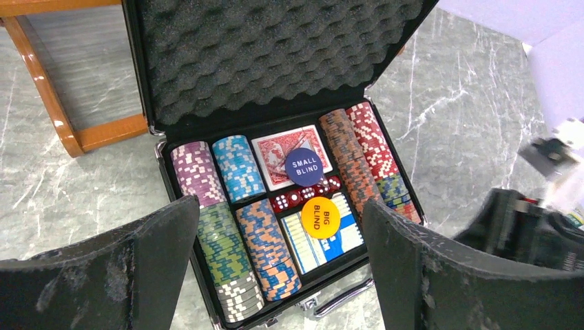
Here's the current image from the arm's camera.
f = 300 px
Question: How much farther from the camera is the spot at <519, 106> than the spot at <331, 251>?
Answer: The spot at <519, 106> sits 292 mm further back.

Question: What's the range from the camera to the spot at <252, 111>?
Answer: That's 340 mm.

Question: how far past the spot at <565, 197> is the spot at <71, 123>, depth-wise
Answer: Just about 66 mm.

